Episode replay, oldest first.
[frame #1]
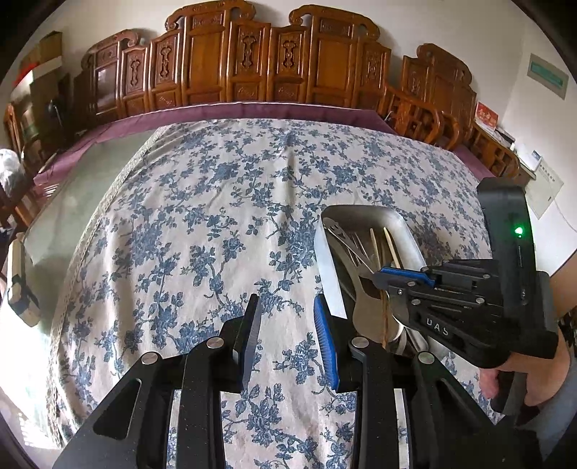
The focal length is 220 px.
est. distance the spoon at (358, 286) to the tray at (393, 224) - 11.5 centimetres
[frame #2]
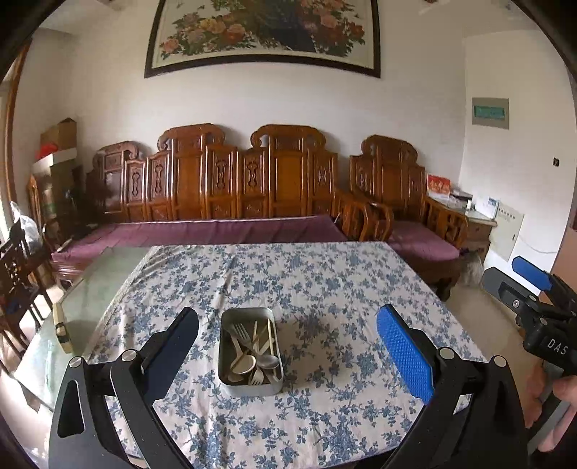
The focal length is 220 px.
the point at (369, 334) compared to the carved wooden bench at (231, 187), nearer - The point at (369, 334)
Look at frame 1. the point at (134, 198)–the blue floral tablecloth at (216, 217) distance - 18.2 centimetres
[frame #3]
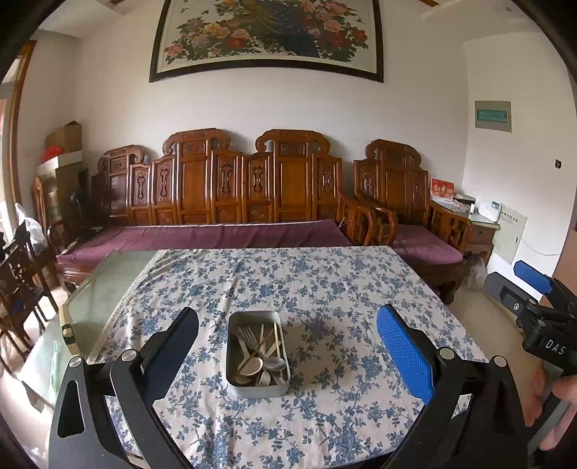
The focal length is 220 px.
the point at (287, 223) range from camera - 149.6 centimetres
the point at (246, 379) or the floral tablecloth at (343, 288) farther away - The floral tablecloth at (343, 288)
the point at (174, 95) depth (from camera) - 120.8 centimetres
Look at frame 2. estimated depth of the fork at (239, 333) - 48.5 centimetres
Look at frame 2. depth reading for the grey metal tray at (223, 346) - 42.7 centimetres
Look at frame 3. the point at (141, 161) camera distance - 134.8 centimetres
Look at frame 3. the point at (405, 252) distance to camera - 111.6 centimetres
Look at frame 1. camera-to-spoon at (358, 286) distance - 24.0 centimetres
